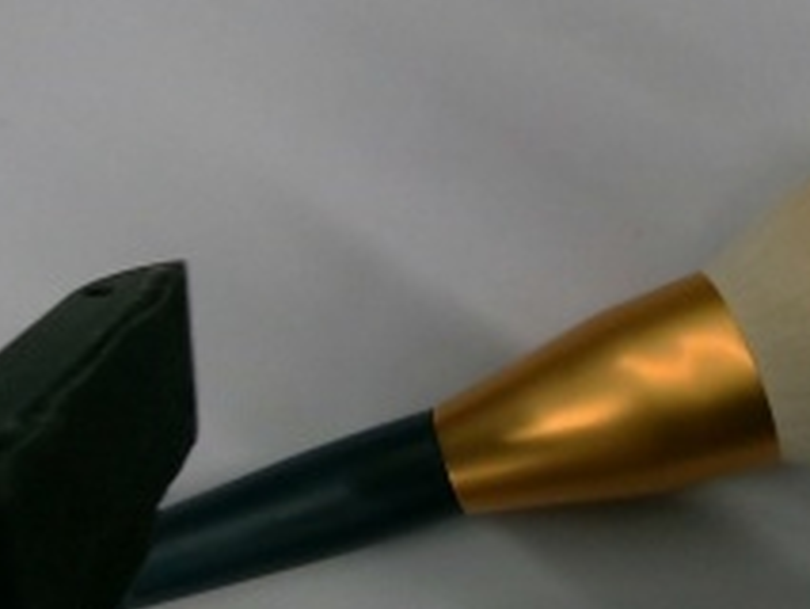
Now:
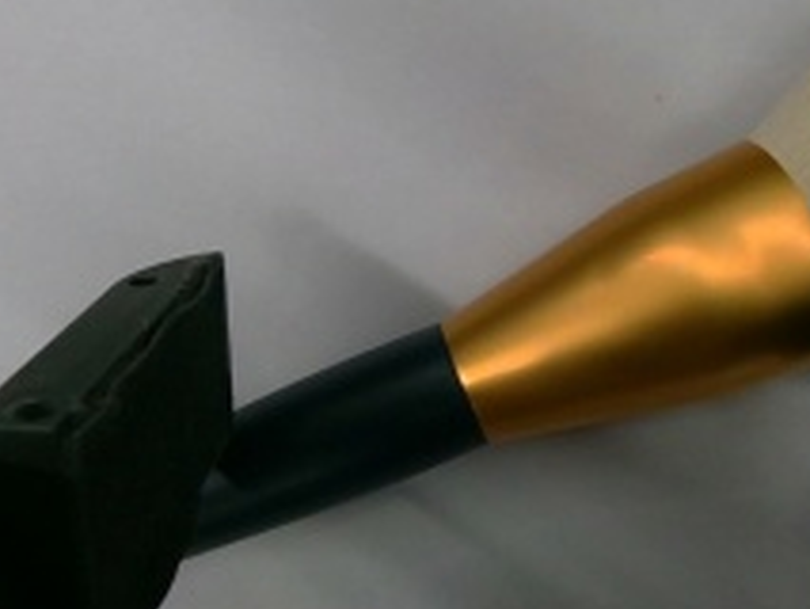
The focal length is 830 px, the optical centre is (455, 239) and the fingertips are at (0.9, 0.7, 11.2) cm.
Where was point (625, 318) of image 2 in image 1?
[586, 412]
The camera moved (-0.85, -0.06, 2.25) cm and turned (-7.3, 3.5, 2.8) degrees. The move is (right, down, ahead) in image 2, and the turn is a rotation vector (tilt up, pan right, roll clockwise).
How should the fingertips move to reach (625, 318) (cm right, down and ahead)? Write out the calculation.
Match in image 1: (586, 412)
Lens distortion: small
Corrected for the turn = (586, 412) rotated by (7.3, -3.5, -2.8) degrees = (538, 298)
Shift in x = 538 - 625 = -87 px
Pixels from centre = 538 - 455 = 83 px
Depth = (focal length * move right - pixels from centre * move ahead) / shift = (830 * (-0.85) - 83 * 2.25) / (-87) = (-705.5 - 186.75) / (-87) = -892.25 / (-87) = 10.3 cm
Right of the camera = (x - centre x) * depth / focal length = (625 - 455) * 10.3 / 830 = 2.1 cm
Down from the camera = (y - centre y) * depth / focal length = (318 - 239) * 10.3 / 830 = 1.0 cm
Offset = (right, down, depth) - fingertips = (2.1, 1.0, 10.3) - (0.9, 0.7, 11.2) = (1.2, 0.3, -0.9) cm
Is that point where the fingertips would close? yes
